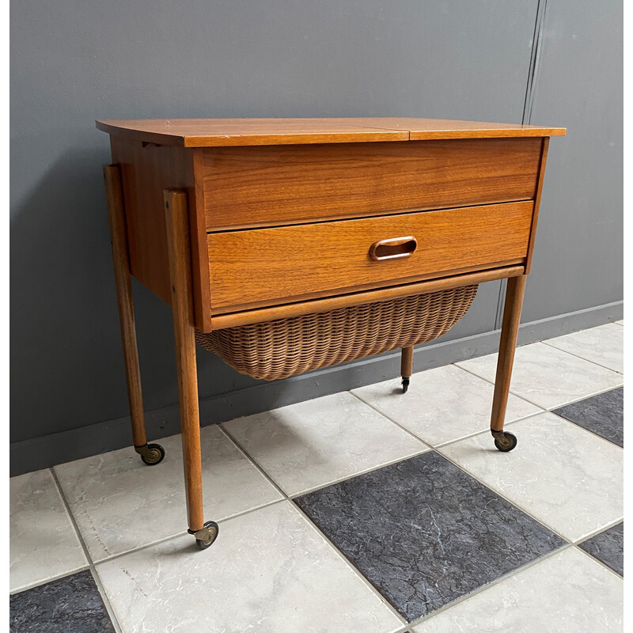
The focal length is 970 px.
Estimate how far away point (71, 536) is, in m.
1.541
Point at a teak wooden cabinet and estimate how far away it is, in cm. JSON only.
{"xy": [315, 244], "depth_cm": 140.7}
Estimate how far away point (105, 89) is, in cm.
160.5
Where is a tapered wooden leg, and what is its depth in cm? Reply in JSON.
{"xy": [186, 361], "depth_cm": 141.9}
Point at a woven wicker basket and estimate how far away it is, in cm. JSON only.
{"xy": [335, 335], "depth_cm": 159.0}
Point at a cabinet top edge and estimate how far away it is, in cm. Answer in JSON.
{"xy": [308, 130], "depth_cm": 139.8}
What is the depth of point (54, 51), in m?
1.546
